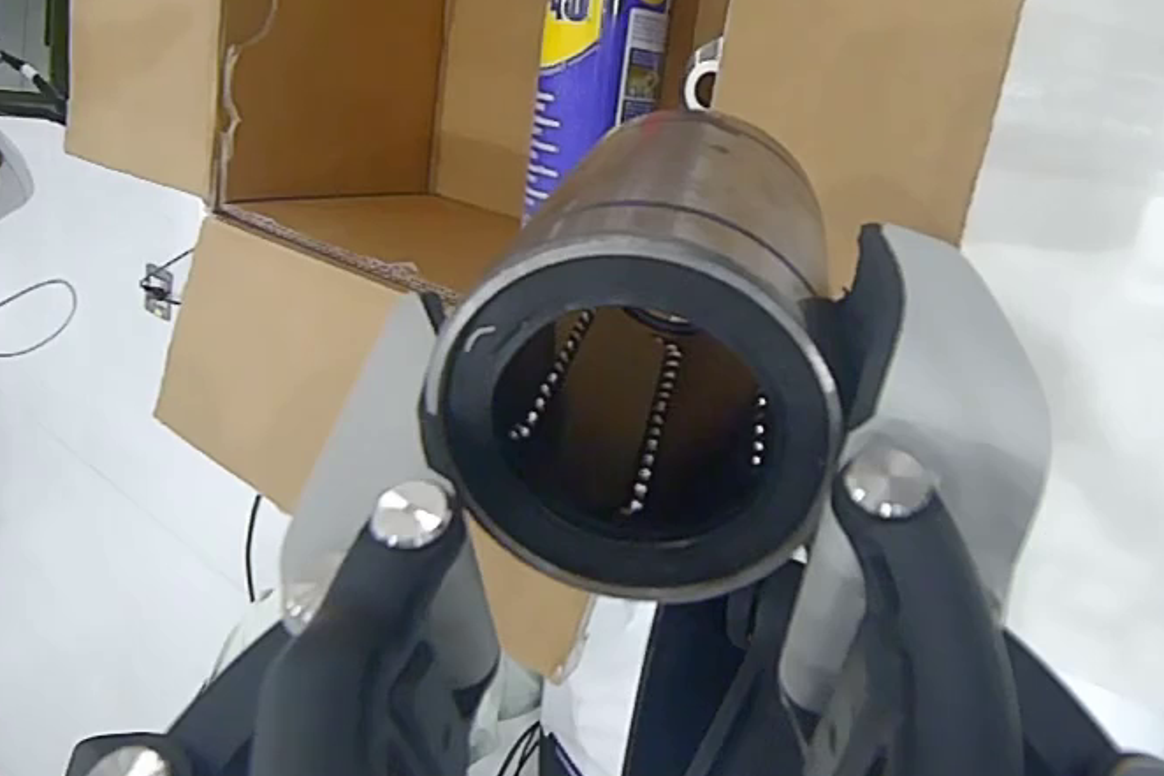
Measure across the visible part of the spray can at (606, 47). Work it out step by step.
Real size ≈ 6.0 cm
Edges: (541, 40), (663, 54)
Size in the image = √((663 - 541)² + (54 - 40)²) = 123 px
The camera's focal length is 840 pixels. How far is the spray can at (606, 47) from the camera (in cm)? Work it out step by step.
Distance from the camera = focal length × real size / size in the image = 840 × 6.0 / 123 = 41.0 cm
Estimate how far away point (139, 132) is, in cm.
47.2
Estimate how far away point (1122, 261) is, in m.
0.37
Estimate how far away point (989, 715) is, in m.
0.07
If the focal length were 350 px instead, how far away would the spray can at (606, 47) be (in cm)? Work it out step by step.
Distance from the camera = focal length × real size / size in the image = 350 × 6.0 / 123 = 17.1 cm
